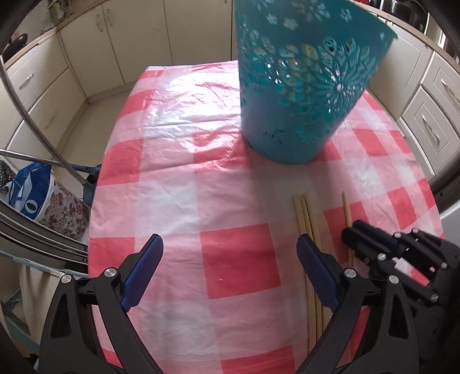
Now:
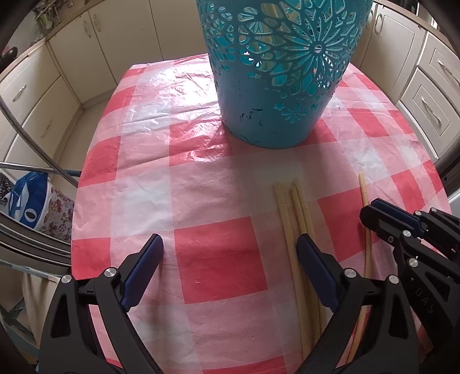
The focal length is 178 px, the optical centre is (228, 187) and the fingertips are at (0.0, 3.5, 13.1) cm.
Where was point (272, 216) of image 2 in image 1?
[286, 223]
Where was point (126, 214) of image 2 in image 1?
[151, 216]
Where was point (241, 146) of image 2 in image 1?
[260, 159]
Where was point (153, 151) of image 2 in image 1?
[177, 157]
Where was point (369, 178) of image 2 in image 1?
[368, 194]
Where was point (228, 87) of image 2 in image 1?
[257, 107]
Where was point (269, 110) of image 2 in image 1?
[291, 132]
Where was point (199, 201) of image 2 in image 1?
[224, 207]
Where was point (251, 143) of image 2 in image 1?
[268, 158]
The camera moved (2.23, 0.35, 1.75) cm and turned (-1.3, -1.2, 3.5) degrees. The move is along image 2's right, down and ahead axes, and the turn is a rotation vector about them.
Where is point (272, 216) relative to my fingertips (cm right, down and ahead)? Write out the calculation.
Match in image 1: (286, 223)
Lens distortion: too large to triangulate
Depth ≈ 12.8 cm
Right of the camera = (x - centre x) · depth / focal length = (272 - 228) · 12.8 / 178 = 3.2 cm
Down from the camera = (y - centre y) · depth / focal length = (216 - 187) · 12.8 / 178 = 2.1 cm
Offset = (right, down, depth) - fingertips = (3.2, 2.1, 12.8) - (0.0, 3.5, 13.1) = (3.2, -1.4, -0.3) cm
Between the fingers? maybe
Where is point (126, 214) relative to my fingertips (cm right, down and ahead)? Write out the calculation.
Match in image 1: (151, 216)
Lens distortion: too large to triangulate
Depth ≈ 12.8 cm
Right of the camera ≈ -8.5 cm
Down from the camera ≈ 2.3 cm
Offset = (right, down, depth) - fingertips = (-8.5, 2.3, 12.8) - (0.0, 3.5, 13.1) = (-8.5, -1.2, -0.3) cm
Between the fingers? no
